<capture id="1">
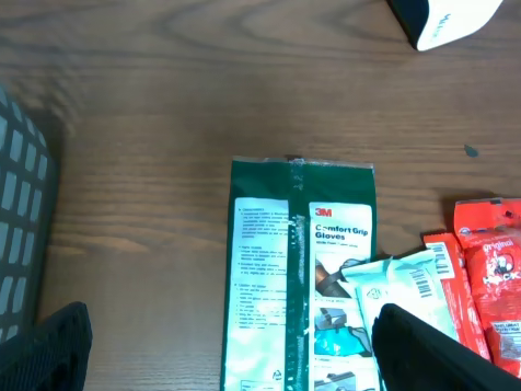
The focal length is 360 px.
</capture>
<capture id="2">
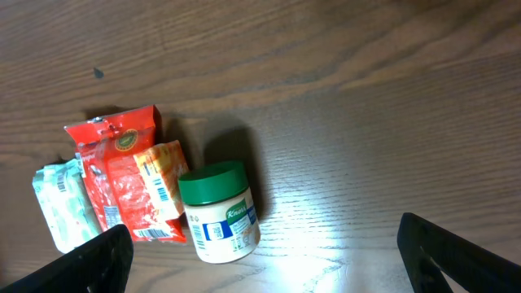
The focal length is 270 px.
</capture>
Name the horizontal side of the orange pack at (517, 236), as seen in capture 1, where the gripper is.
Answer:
left
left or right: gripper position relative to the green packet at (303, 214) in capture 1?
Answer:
left
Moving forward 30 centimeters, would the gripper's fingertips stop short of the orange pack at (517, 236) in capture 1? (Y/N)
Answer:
N
